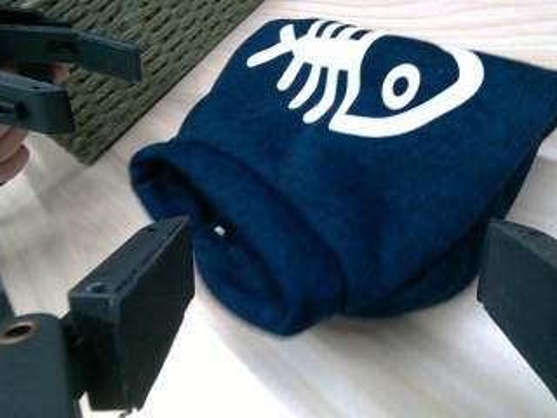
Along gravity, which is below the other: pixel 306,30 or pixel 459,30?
Pixel 459,30
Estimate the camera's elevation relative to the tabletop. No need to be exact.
Approximately 174mm
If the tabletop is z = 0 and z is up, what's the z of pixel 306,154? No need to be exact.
Approximately 47mm
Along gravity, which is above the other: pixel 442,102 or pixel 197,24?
Pixel 442,102
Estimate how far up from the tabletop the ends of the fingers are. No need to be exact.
Approximately 81mm
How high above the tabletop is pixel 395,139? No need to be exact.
Approximately 46mm
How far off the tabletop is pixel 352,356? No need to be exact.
Approximately 0mm
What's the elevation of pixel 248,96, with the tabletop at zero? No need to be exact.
Approximately 42mm
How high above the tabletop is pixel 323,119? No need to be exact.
Approximately 41mm
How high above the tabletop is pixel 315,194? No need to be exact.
Approximately 50mm
